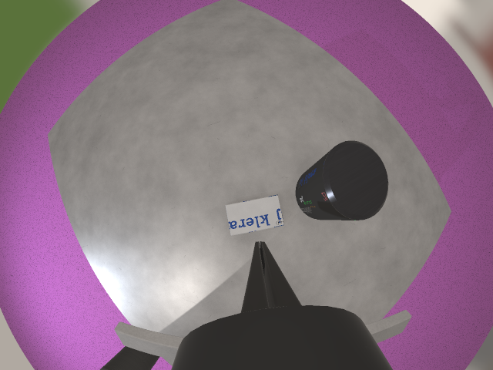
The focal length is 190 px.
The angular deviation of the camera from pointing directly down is 10°.
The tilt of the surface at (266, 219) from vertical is 90°.
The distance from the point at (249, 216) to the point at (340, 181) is 13 centimetres.
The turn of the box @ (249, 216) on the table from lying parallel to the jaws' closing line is 11°.
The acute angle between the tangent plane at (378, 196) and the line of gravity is 90°.
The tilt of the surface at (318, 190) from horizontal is 90°.
